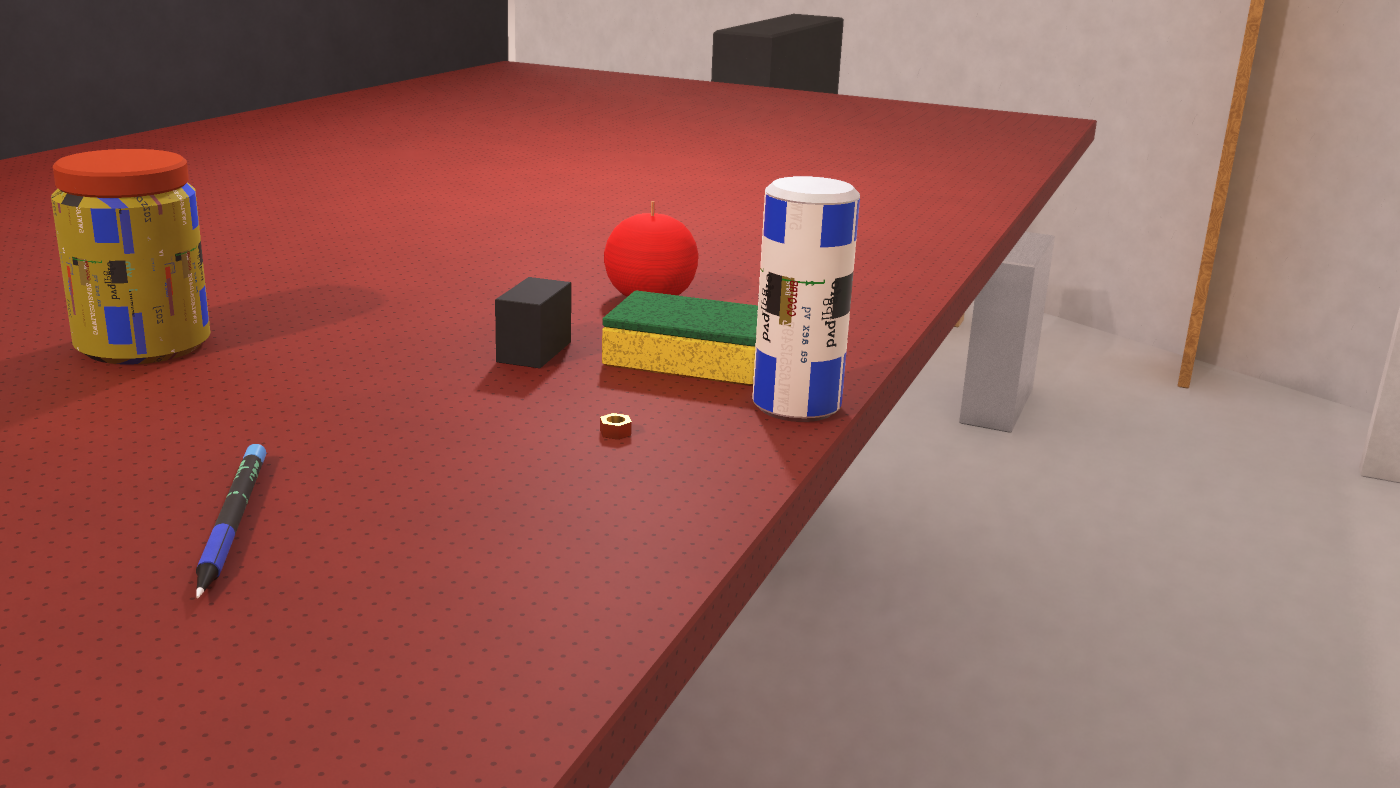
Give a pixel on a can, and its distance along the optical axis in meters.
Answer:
[804, 297], 0.712 meters

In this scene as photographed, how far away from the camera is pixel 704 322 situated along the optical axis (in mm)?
804

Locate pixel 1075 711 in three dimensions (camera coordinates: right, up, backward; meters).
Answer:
(0.603, -0.510, -2.062)

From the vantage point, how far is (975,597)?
2.385 metres

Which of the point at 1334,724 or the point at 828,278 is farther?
the point at 1334,724

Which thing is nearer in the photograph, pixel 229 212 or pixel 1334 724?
pixel 229 212

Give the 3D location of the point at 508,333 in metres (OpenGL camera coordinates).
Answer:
(-0.120, 0.038, -0.805)

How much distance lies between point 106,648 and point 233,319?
16.06 inches

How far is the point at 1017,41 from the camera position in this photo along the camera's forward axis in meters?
3.916

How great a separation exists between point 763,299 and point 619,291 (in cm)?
23.3

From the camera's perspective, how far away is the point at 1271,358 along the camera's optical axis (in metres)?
3.524

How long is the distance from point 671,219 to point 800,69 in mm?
1381

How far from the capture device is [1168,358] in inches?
145.40

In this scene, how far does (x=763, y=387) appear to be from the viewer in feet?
2.440

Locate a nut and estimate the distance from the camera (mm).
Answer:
(615, 426), 707 mm

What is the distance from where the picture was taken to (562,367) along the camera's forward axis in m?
0.811

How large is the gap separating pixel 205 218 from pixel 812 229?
64.8cm

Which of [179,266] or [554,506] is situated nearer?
[554,506]

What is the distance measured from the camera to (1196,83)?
3.518m
